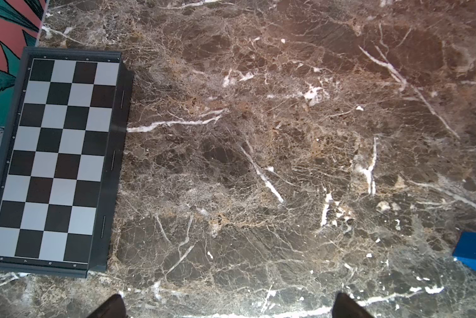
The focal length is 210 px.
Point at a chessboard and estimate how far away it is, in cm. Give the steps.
Location: (50, 208)
Opposite edges: (38, 272), (71, 50)
Apparent size = √((71 - 38)² + (272 - 50)²) = 224 px
True size ≈ 24.5 cm
Depth = focal length · true size / apparent size = 210 · 24.5 / 224 = 23.0 cm
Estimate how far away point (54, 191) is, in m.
0.24
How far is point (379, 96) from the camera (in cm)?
28.4
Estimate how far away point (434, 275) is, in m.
0.25
